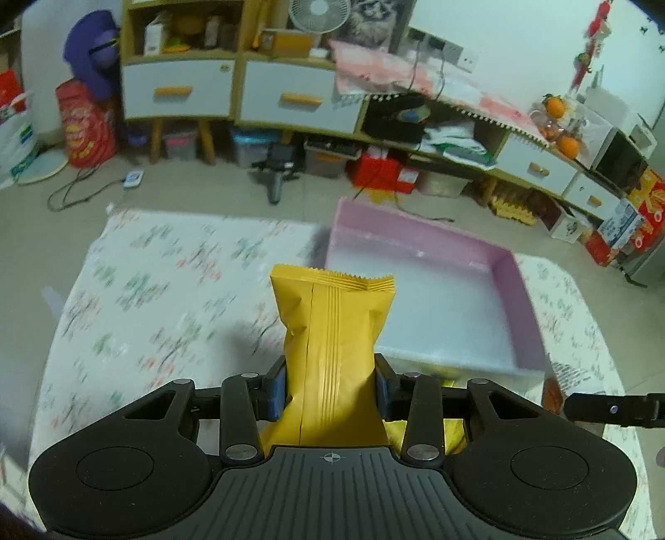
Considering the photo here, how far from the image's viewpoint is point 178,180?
0.890 m

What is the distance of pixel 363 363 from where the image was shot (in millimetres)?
128

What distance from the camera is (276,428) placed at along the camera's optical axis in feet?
0.369

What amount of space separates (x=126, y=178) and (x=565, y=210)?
187.3cm

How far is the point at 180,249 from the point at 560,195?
1511 millimetres

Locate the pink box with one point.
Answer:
(522, 291)

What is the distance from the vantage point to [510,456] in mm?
53

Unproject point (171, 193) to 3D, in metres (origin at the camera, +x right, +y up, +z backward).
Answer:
(-0.509, 0.293, -0.844)

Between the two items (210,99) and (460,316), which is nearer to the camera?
(460,316)

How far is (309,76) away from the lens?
2.427ft

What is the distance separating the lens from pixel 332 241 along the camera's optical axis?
1.069 feet

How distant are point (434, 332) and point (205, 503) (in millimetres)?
312

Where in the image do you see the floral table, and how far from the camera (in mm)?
(166, 299), 277 mm

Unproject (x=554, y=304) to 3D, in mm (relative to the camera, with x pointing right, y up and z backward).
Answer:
(360, -28, -416)

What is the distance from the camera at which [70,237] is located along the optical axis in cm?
65.3

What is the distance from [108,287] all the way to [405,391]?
1.018 ft

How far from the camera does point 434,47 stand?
2.811 feet

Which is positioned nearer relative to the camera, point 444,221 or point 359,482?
point 359,482

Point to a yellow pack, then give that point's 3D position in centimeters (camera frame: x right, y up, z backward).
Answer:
(333, 349), at (0.0, -2.7, -13.1)

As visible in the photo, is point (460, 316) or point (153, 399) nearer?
point (153, 399)
